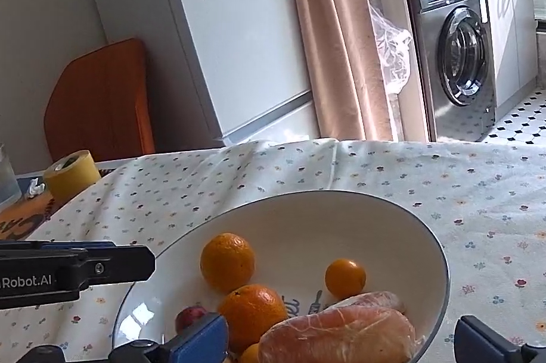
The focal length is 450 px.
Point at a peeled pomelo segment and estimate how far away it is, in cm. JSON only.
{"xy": [354, 340], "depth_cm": 19.8}
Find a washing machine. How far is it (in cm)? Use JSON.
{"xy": [446, 2], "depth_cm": 159.3}
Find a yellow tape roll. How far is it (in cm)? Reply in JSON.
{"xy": [73, 174], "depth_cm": 52.9}
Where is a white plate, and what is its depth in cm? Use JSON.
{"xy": [297, 232], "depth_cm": 33.0}
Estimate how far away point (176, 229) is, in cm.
41.4
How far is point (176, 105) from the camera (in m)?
1.10
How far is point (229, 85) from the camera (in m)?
1.05
